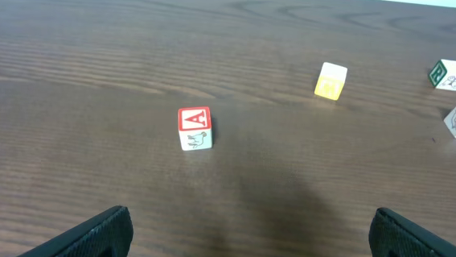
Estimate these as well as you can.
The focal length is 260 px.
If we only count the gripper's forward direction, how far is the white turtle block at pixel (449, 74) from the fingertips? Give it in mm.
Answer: about 266 mm
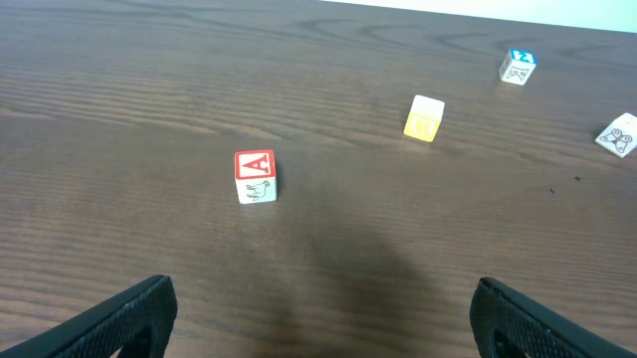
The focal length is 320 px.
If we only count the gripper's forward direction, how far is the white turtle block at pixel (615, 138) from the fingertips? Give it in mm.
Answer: about 246 mm
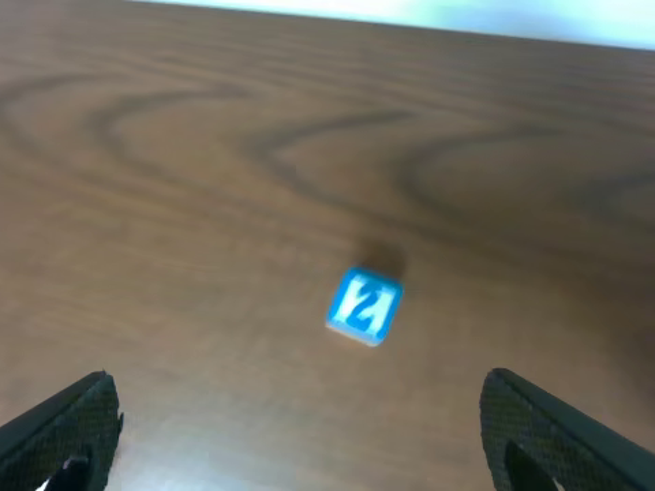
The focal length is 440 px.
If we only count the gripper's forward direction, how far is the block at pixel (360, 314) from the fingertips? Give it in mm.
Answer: about 115 mm
